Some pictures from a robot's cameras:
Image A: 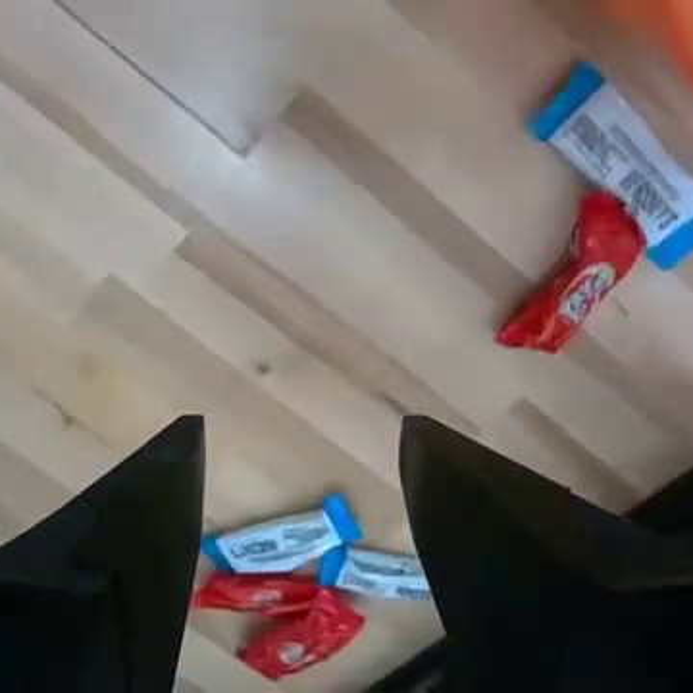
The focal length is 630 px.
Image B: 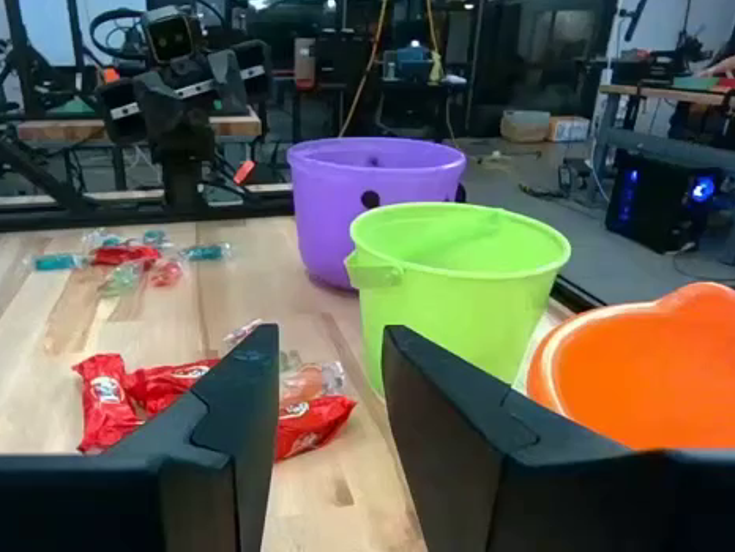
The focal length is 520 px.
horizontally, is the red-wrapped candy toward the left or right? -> left
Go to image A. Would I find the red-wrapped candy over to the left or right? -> right
